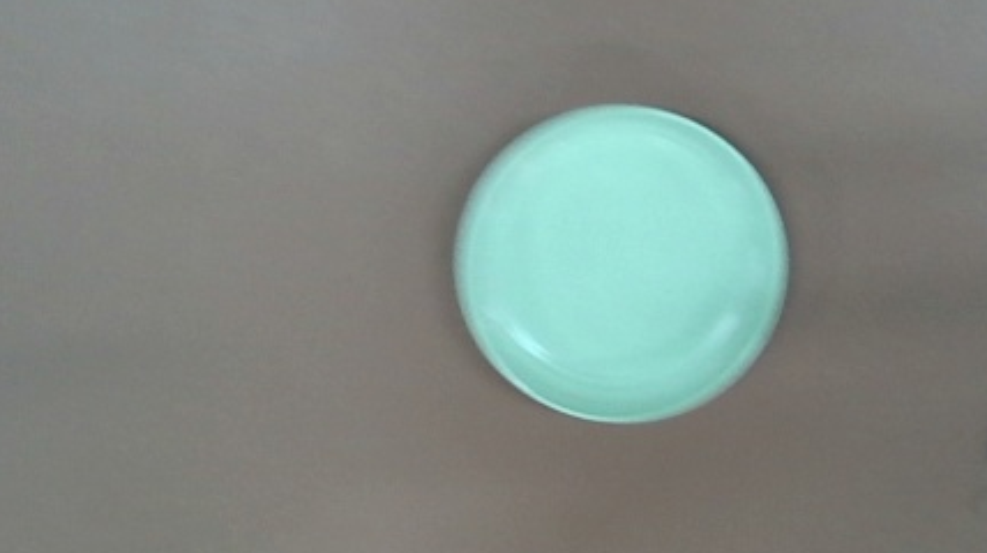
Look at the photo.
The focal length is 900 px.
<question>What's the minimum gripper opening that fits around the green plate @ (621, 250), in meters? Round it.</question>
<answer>0.20 meters</answer>
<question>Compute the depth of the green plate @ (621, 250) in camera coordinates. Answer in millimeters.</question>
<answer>572 millimeters</answer>
